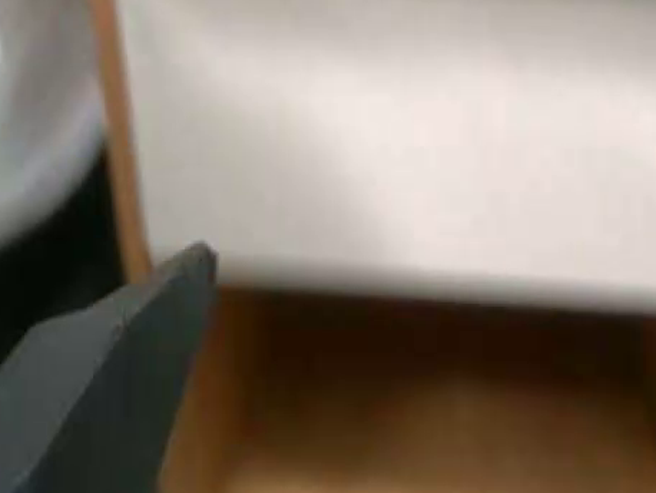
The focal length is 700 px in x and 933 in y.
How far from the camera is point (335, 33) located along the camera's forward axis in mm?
327

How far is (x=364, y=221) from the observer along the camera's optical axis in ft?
1.193

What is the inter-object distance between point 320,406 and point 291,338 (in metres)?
0.084

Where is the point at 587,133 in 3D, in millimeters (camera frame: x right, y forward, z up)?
(126, 328, 41)

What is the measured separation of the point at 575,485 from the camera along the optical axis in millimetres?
579

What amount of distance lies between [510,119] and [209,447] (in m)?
0.320

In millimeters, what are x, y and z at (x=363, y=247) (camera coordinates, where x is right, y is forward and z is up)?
(19, 370, 0)

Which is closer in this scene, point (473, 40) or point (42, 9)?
point (473, 40)

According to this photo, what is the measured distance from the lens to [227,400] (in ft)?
1.907

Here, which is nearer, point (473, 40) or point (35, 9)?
point (473, 40)

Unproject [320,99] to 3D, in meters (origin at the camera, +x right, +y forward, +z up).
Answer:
(-0.003, 0.342, 0.053)

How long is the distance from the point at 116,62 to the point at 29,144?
0.274ft

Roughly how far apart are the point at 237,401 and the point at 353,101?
32.3 centimetres

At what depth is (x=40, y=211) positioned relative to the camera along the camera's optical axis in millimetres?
422

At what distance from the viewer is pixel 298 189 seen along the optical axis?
363mm

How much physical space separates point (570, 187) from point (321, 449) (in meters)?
0.350

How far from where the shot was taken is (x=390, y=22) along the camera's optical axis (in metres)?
0.320

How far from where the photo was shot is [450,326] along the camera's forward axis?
727mm

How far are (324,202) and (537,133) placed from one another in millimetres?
110

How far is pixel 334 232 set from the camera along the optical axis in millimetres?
369
